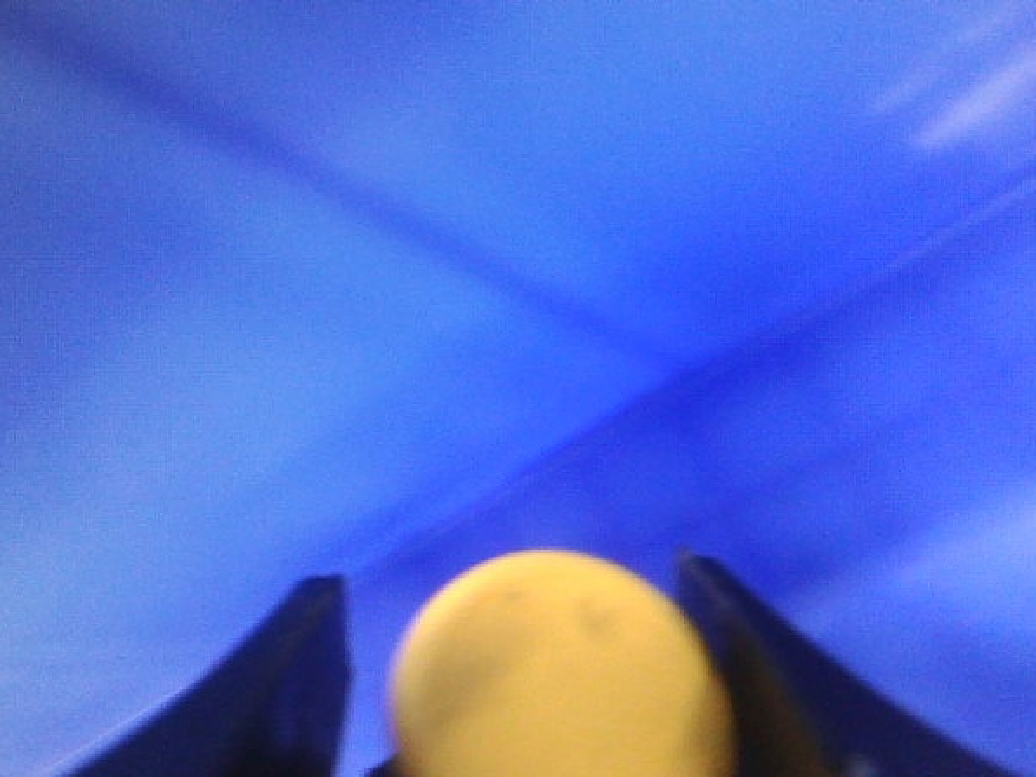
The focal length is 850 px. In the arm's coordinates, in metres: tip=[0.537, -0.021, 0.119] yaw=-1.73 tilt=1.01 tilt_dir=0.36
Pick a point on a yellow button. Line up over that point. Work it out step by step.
Yellow button: pixel (559, 698)
Going straight down, the gripper lands at: (512, 630)
Offset right in the image: about 0.007 m
Offset up in the image: about -0.009 m
Image right, in the arm's axes = (cos(yaw), sin(yaw)) = (cos(-1.73), sin(-1.73)) = (-0.159, -0.987)
Image up, in the arm's axes = (-sin(yaw), cos(yaw)) = (0.987, -0.159)
Move = offset right * image right + offset up * image up = 0.007 * (-0.159, -0.987) + (-0.009) * (0.987, -0.159) = (-0.010, -0.005) m
Target = tip + move = (0.537, -0.021) + (-0.010, -0.005) = (0.527, -0.026) m
Distance to move = sqrt((-0.010)^2 + (-0.005)^2) = 0.011 m
Already lined up (within 0.02 m)? 0.011 < 0.02, so yes
